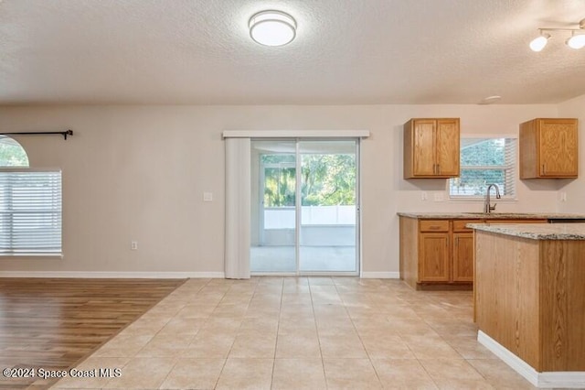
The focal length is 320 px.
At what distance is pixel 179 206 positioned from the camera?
4.53m

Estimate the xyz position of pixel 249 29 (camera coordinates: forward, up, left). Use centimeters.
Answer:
(243, 127, 33)

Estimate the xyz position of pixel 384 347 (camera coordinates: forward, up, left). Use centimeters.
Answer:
(241, -116, -70)

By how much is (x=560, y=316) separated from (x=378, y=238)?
8.59 feet

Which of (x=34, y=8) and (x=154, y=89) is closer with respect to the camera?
(x=34, y=8)

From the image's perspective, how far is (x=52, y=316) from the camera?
10.0 ft

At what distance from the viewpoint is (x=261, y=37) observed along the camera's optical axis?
7.85 feet

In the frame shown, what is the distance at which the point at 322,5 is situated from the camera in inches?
85.5

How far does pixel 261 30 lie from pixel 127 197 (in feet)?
10.9

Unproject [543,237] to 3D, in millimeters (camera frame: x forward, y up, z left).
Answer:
(1885, -253, -1494)

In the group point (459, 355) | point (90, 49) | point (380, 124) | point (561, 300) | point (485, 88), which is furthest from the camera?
point (380, 124)

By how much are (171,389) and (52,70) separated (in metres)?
3.33

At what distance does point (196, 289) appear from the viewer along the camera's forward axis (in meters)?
3.91

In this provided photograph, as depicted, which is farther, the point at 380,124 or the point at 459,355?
the point at 380,124

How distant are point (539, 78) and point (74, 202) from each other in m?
6.10

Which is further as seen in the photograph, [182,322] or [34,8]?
[182,322]

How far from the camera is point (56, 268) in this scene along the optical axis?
4.52 meters

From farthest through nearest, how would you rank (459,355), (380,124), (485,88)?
(380,124), (485,88), (459,355)

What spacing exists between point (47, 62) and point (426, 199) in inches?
185

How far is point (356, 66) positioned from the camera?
3.17 metres

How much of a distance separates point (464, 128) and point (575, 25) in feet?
6.91

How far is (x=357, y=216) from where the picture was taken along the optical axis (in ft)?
15.1

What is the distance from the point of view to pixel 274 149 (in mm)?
4621
